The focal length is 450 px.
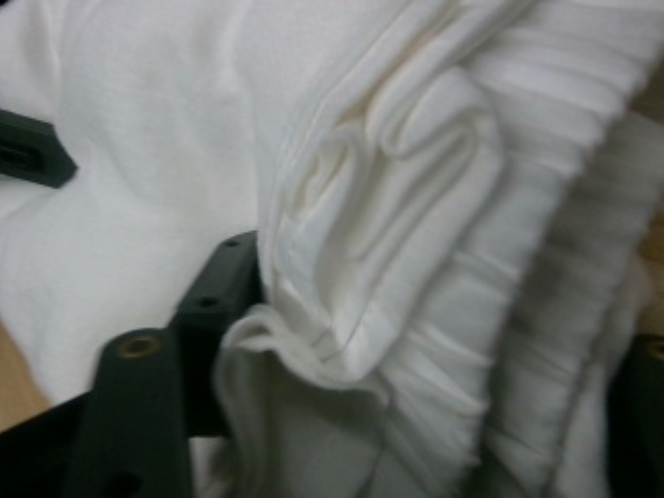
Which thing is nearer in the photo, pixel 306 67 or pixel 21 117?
pixel 306 67

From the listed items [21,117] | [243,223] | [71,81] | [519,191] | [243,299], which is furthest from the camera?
[21,117]

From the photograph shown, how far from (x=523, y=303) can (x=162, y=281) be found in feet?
0.288

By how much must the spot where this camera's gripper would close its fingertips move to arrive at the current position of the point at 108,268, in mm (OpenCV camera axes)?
(-71, -1, 15)

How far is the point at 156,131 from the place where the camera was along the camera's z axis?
114 mm

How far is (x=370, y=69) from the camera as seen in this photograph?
0.211ft

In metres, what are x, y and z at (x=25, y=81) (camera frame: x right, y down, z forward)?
(-0.108, -0.059, 0.157)

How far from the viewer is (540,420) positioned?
6.5 cm

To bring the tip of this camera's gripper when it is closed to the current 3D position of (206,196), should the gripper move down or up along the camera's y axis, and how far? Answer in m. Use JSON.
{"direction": "up", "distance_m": 0.020}

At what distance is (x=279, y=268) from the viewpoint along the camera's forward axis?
78 mm

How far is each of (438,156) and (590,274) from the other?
0.029 m

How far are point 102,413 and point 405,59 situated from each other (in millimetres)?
62

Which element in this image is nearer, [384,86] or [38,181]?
[384,86]

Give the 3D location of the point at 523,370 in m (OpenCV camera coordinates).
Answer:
(0.028, 0.018, 0.066)

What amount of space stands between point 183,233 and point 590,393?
99 mm

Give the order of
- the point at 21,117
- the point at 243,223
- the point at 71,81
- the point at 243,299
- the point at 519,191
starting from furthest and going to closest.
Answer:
1. the point at 21,117
2. the point at 71,81
3. the point at 243,223
4. the point at 243,299
5. the point at 519,191

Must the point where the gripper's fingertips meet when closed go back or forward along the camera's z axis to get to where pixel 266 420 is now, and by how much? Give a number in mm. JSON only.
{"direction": "back", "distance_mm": 39}

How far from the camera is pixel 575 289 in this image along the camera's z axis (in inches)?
2.59

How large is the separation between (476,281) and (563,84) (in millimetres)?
29

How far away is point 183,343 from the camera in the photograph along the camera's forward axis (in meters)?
0.074

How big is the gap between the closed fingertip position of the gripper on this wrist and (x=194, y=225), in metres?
0.047

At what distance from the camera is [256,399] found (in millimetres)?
73

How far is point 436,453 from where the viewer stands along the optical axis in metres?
0.067

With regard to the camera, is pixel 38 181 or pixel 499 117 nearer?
pixel 499 117

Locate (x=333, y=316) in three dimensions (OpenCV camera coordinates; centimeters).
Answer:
(0.0, 1.1, 7.2)

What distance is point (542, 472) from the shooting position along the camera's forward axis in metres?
0.063

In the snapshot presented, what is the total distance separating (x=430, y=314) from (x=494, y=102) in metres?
0.031
